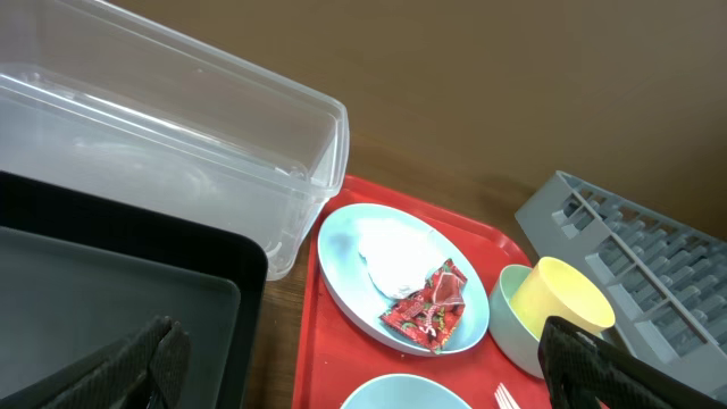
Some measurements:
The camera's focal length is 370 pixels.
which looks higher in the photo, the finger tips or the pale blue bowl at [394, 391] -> the finger tips
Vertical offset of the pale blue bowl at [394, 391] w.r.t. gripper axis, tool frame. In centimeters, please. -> down by 13.6
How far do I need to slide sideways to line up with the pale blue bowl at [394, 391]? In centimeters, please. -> right by 2.0
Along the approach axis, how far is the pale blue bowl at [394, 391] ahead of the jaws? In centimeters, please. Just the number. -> 8.6
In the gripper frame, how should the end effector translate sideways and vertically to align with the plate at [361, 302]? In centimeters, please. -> left by 0.2, down by 15.0
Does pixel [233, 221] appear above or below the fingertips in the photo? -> above
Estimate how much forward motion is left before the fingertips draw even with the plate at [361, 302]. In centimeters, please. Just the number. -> 18.5
